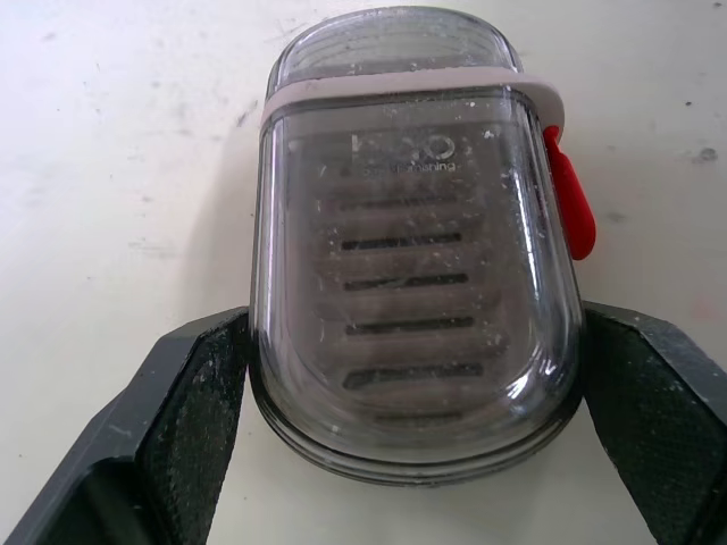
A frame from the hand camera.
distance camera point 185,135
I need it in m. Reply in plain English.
The camera is separated from point 185,135 by 0.152 m.
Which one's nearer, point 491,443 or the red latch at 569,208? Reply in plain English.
Of the red latch at 569,208 and point 491,443, the one nearer the lens is point 491,443.
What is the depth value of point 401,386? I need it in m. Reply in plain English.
The estimated depth of point 401,386 from the camera is 0.079 m.
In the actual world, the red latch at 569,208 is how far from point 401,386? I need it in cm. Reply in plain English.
As the crow flies, the red latch at 569,208 to point 401,386 is 5.9 cm.
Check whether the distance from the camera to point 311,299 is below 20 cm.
Yes.
